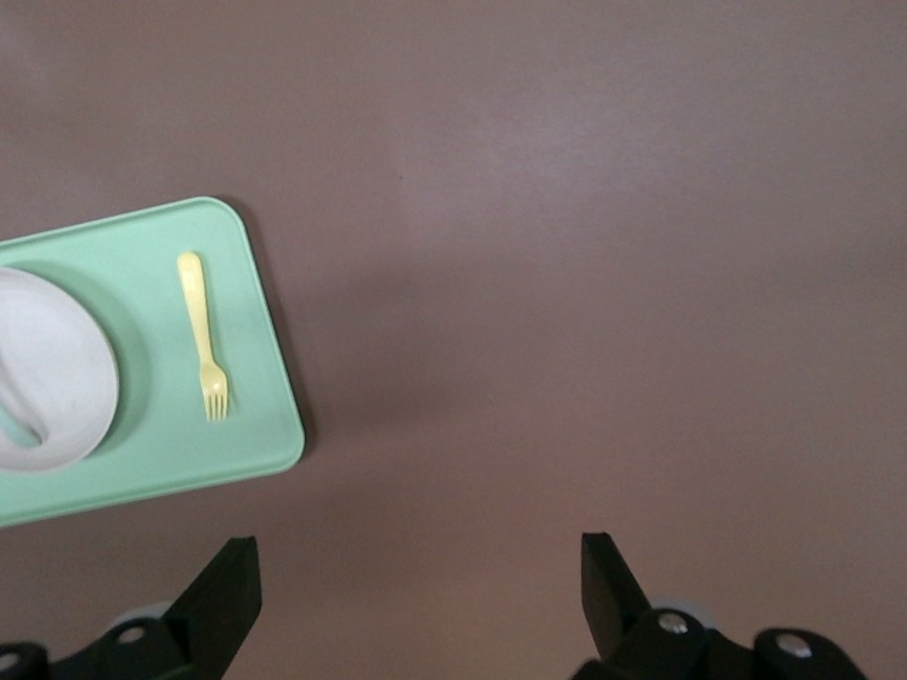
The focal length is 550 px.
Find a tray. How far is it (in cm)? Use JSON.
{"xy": [115, 262], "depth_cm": 49.6}
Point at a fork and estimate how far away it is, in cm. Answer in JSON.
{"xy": [213, 376], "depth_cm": 51.7}
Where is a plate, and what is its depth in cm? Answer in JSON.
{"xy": [58, 364], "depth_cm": 51.5}
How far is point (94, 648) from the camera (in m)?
0.101
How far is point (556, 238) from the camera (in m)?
0.491
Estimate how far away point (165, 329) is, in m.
0.510
